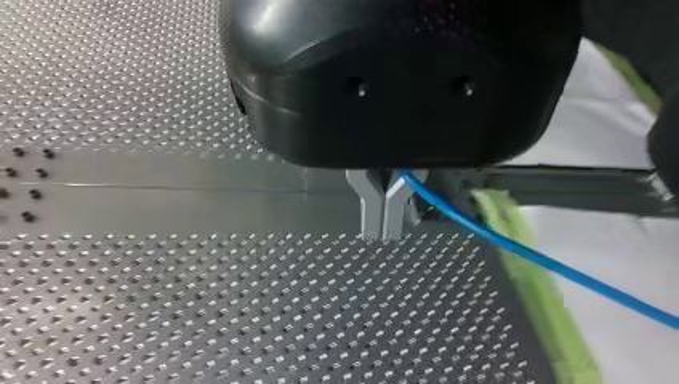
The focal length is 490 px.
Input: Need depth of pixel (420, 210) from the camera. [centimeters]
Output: 59.2
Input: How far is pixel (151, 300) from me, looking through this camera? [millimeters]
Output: 459
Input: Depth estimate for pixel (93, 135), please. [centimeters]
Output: 57.8
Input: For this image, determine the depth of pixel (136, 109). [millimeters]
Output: 619
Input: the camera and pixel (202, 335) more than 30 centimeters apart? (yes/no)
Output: Yes.
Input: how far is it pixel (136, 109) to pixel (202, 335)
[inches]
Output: 12.8
